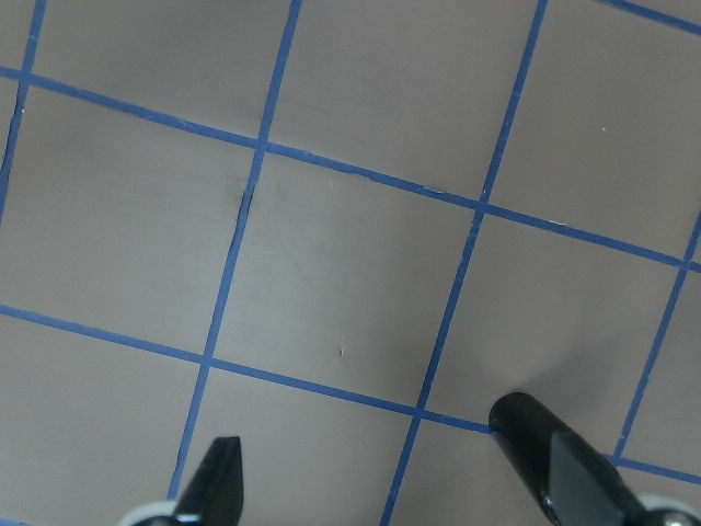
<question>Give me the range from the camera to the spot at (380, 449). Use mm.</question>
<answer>Depth: 571 mm.</answer>
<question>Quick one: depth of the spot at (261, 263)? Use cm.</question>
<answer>About 53.8 cm.</answer>
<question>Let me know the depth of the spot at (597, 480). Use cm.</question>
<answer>11.9 cm, roughly.</answer>
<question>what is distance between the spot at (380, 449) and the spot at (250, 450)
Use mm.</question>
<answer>My estimate is 146 mm.</answer>
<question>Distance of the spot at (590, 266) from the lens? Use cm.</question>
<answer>The spot at (590, 266) sits about 55.6 cm away.</answer>
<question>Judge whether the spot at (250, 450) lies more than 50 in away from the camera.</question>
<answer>no</answer>
